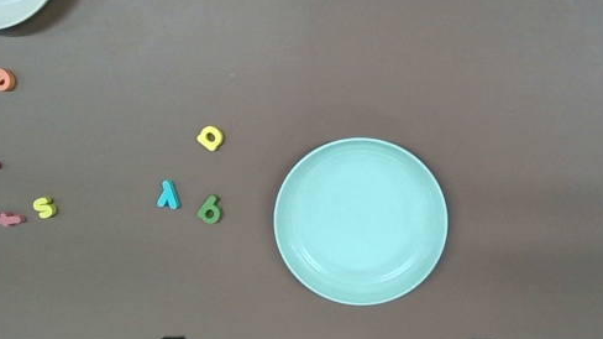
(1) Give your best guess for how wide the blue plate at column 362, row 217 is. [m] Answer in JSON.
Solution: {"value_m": 0.196}
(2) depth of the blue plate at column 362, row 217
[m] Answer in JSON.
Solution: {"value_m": 0.566}
